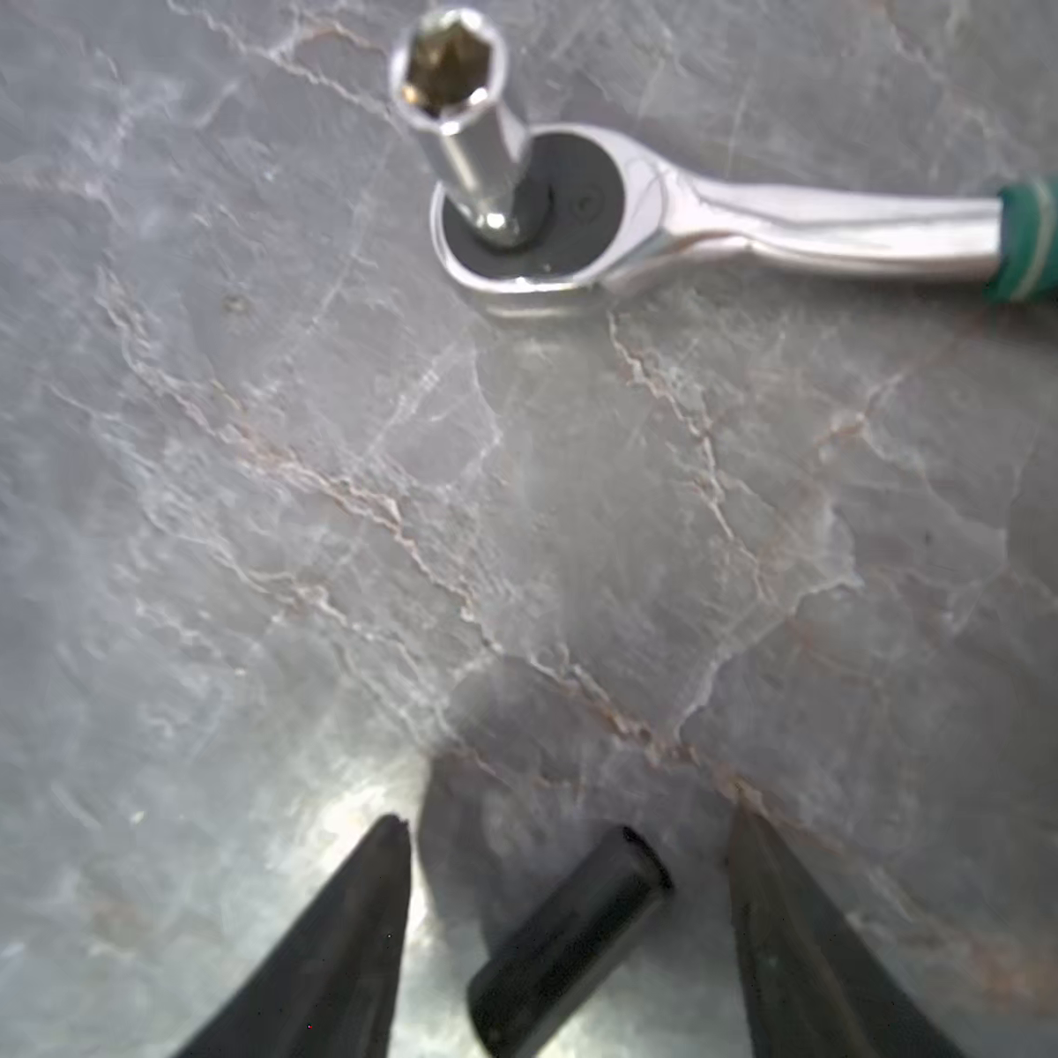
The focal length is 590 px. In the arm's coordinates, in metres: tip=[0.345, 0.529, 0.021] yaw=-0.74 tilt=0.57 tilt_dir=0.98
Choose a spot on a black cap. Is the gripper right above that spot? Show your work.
Black cap: at (569, 944)
Where the gripper would land: (565, 830)
Offset right in the picture ≈ 0.001 m
Offset up in the picture ≈ -0.014 m
Picture right, in the arm's axes = (cos(yaw), sin(yaw)) = (cos(-0.74), sin(-0.74)) = (0.738, -0.674)
Picture up, in the arm's axes = (-sin(yaw), cos(yaw)) = (0.674, 0.738)
Move = offset right × picture right + offset up × picture up = 0.001 × (0.738, -0.674) + (-0.014) × (0.674, 0.738) = (-0.009, -0.011) m
Goal = tip + move = (0.345, 0.529) + (-0.009, -0.011) = (0.336, 0.518) m
Length of the move = √((-0.009)² + (-0.011)²) = 0.014 m
Lined up (within 0.02 m)? 0.014 < 0.02, so yes
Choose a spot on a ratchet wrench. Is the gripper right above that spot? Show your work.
Ratchet wrench: at (628, 219)
Where the gripper would land: (565, 830)
Offset right in the picture ≈ 0.011 m
Offset up in the picture ≈ 0.090 m
Picture right, in the arm's axes = (cos(yaw), sin(yaw)) = (cos(-0.74), sin(-0.74)) = (0.738, -0.674)
Picture up, in the arm's axes = (-sin(yaw), cos(yaw)) = (0.674, 0.738)
Move = offset right × picture right + offset up × picture up = 0.011 × (0.738, -0.674) + 0.090 × (0.674, 0.738) = (0.069, 0.059) m
Goal = tip + move = (0.345, 0.529) + (0.069, 0.059) = (0.414, 0.588) m
Length of the move = √(0.069² + 0.059²) = 0.091 m
Lined up (within 0.02 m)? 0.091 ≥ 0.02, so no
